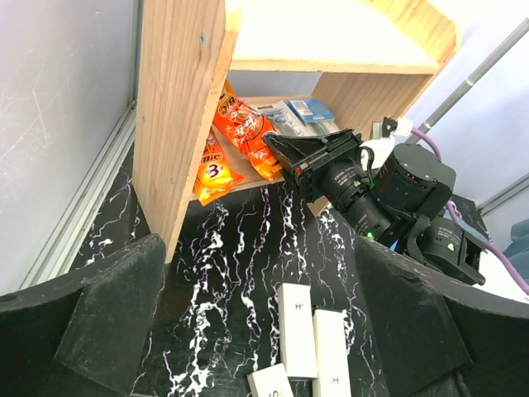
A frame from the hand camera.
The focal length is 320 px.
**In the direction the gripper is pointing, how far off is the shiny orange pack @ (241, 124) in inches? Round it. Number only.**
12

**The shiny orange pack @ (241, 124) sits on which side of the fingers, left or right?**
left

